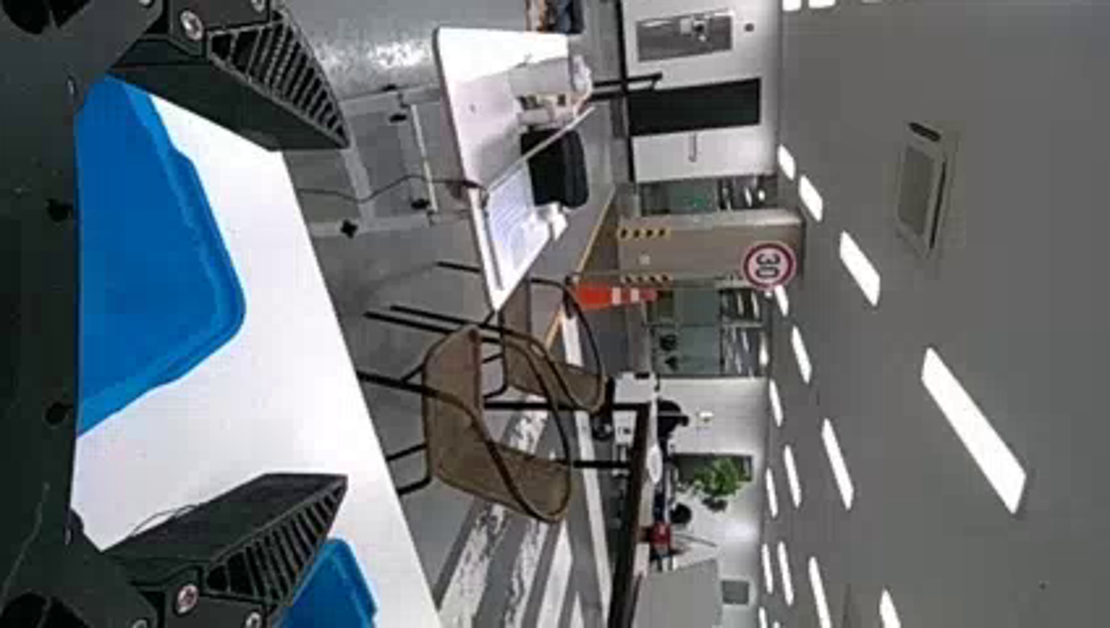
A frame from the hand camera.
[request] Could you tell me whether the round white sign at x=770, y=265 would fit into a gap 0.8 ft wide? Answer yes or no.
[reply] No.
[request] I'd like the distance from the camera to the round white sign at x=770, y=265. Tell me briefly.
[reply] Maybe 16.4 ft.
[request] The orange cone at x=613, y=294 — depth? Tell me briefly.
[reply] Looks like 16.9 ft.
